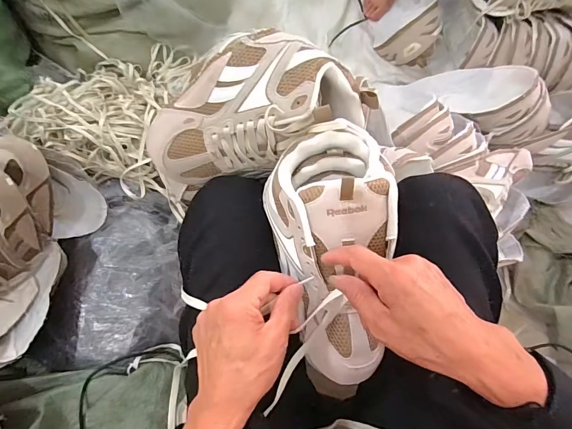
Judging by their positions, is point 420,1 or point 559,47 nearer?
point 559,47

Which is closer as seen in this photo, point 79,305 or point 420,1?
point 79,305

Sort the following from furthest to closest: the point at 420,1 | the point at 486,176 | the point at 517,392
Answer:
the point at 420,1 → the point at 486,176 → the point at 517,392

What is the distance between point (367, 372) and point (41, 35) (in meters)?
1.085

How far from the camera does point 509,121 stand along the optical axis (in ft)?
2.284

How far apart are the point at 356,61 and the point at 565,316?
73.4cm

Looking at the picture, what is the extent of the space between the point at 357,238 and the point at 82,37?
90.3 centimetres

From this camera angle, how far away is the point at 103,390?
1.909ft

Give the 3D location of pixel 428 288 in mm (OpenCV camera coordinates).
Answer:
(97, 51, 237)

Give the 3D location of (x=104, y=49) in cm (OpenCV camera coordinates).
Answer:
(-44.7, -40.5, 85.4)

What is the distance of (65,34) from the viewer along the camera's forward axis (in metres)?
0.858

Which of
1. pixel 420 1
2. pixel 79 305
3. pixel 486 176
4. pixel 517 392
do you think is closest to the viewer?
pixel 517 392

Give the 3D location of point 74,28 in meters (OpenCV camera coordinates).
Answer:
(-0.512, -0.451, 0.843)

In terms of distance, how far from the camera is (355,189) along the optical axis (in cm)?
29.2

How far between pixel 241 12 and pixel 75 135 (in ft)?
1.782

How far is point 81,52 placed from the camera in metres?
0.863

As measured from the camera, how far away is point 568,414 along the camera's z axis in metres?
0.207

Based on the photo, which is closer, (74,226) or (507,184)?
(507,184)

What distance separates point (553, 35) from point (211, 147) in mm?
798

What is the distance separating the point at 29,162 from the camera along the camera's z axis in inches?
22.04

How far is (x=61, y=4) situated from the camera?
0.819 meters

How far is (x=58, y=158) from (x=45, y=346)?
348 millimetres

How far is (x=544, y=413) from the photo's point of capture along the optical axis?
211 mm
